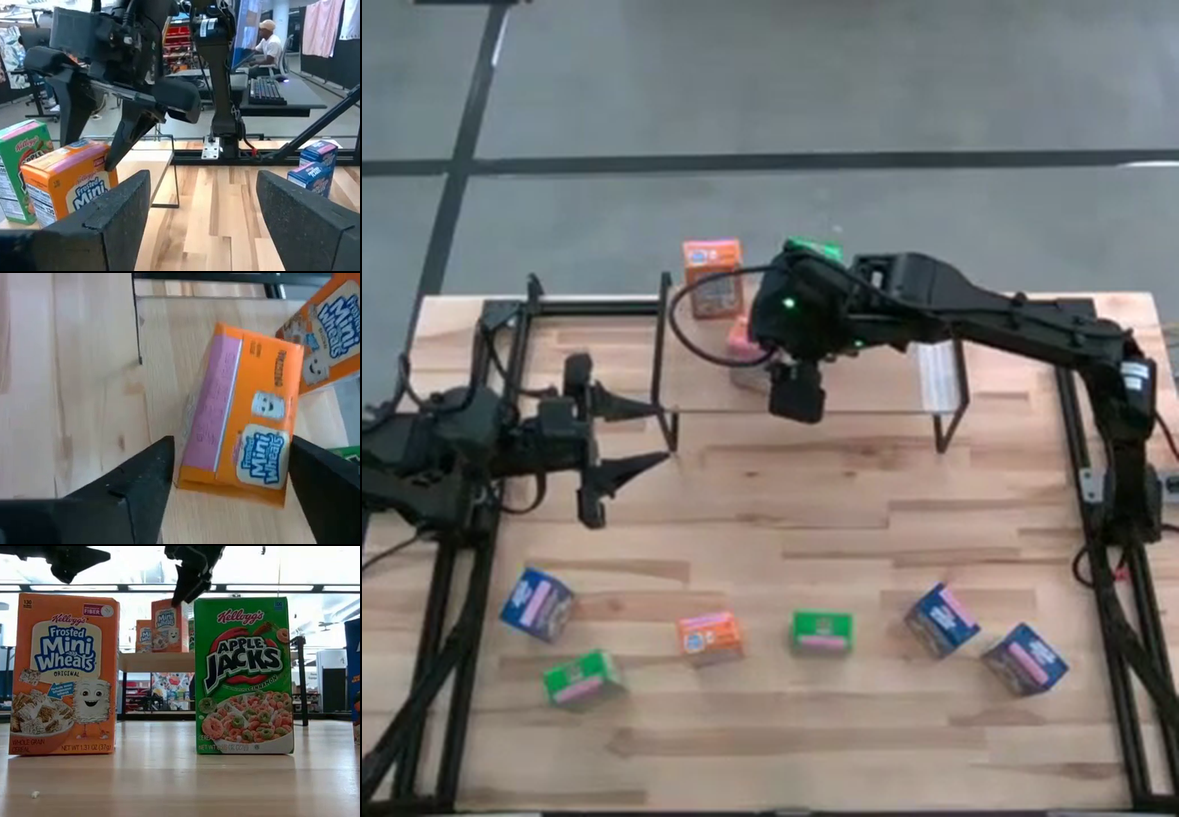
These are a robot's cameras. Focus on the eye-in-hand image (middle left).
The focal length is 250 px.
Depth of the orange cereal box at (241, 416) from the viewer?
3.8 inches
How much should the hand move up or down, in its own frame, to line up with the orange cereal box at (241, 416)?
0.7 inches up
